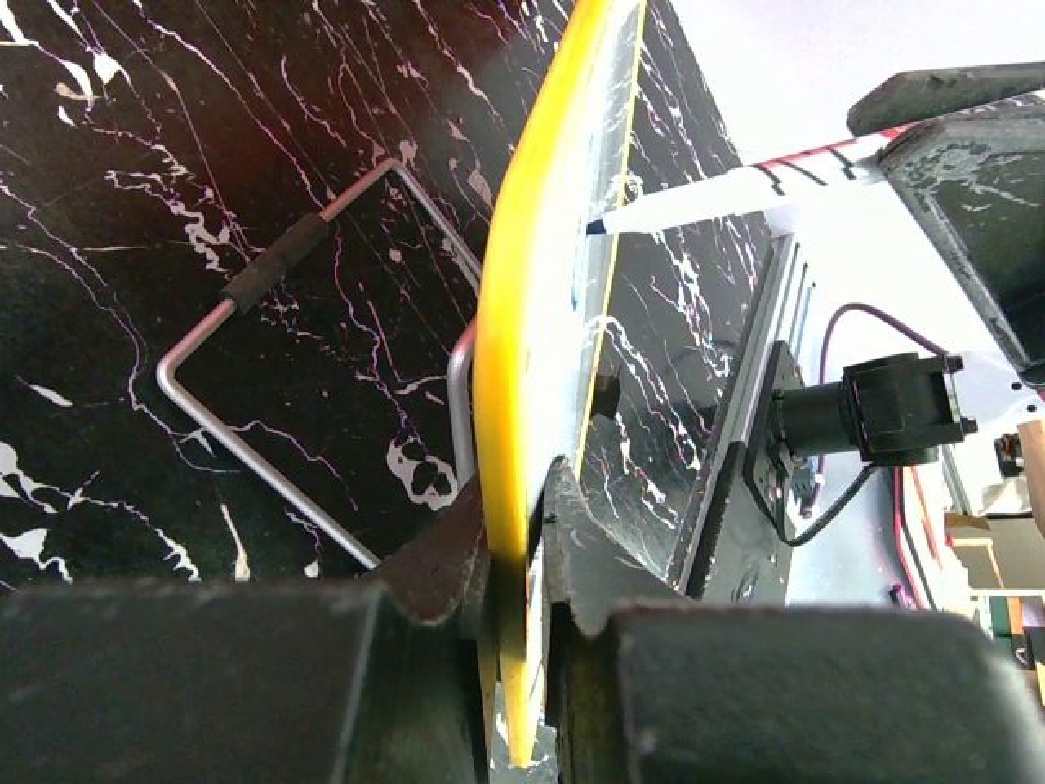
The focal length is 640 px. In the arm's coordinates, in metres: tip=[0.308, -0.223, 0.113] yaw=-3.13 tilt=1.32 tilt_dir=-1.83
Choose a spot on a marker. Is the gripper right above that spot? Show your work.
Marker: pixel (810, 175)
Where the gripper would land: (286, 521)
Offset right in the picture ≈ 0.014 m
Offset up in the picture ≈ 0.057 m
Picture right, in the arm's axes = (cos(yaw), sin(yaw)) = (cos(-3.13), sin(-3.13)) = (-1.000, -0.012)
Picture up, in the arm's axes = (-sin(yaw), cos(yaw)) = (0.012, -1.000)
Move = offset right · picture right + offset up · picture up = 0.014 · (-1.000, -0.012) + 0.057 · (0.012, -1.000) = (-0.013, -0.057) m
New position = tip + move = (0.308, -0.223) + (-0.013, -0.057) = (0.295, -0.280) m
Length of the move = √((-0.013)² + (-0.057)²) = 0.058 m
Lined up (within 0.02 m)? 0.058 ≥ 0.02, so no
